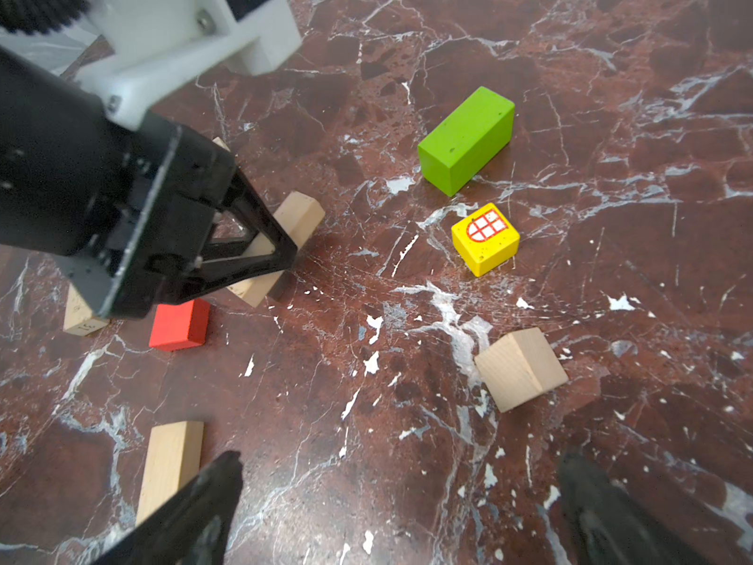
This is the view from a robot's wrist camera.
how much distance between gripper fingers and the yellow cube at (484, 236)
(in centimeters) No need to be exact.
13 cm

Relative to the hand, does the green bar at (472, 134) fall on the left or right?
right

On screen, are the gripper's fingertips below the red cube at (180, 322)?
yes

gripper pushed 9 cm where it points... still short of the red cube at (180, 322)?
yes

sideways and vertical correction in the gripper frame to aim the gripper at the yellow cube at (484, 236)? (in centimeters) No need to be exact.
right by 5 cm; up by 3 cm

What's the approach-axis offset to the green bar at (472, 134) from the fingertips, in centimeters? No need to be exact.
16 cm

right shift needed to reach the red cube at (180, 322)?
no

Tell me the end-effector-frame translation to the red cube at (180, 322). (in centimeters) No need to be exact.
left by 14 cm; down by 3 cm; forward by 12 cm

